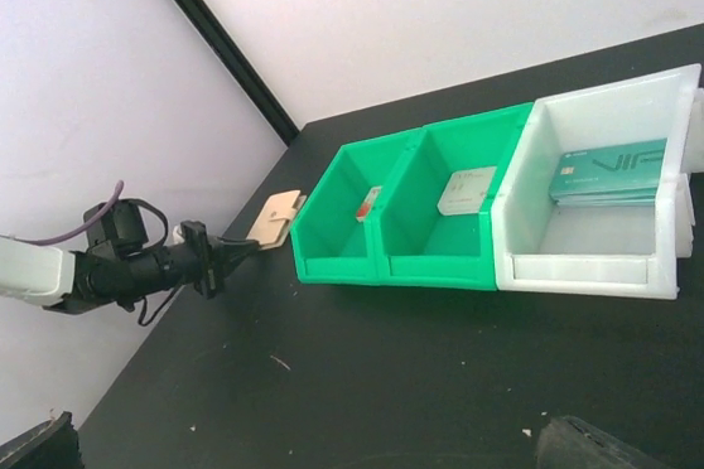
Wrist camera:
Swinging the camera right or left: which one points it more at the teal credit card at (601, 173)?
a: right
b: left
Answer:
a
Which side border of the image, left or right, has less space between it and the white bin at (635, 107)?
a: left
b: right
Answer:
b
